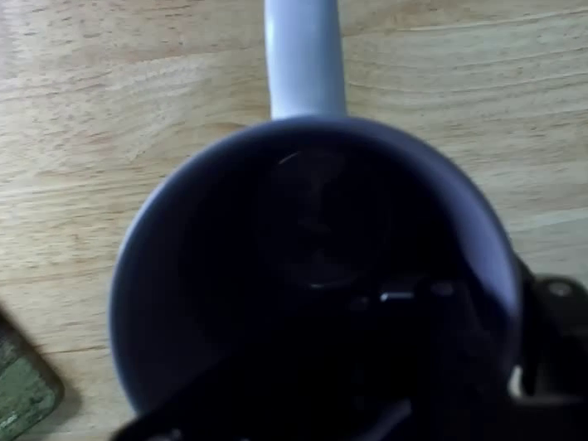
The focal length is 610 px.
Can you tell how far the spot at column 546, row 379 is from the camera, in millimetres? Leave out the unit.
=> 111
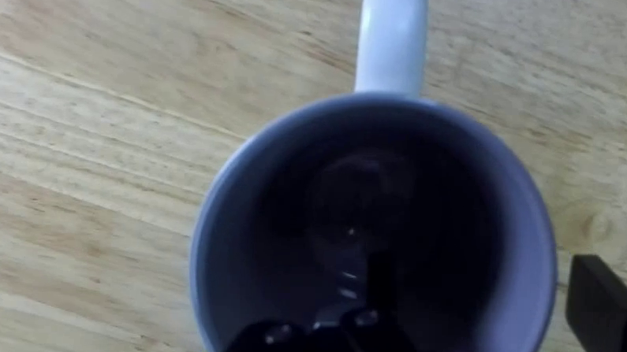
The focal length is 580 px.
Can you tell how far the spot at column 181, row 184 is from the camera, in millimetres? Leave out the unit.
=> 265
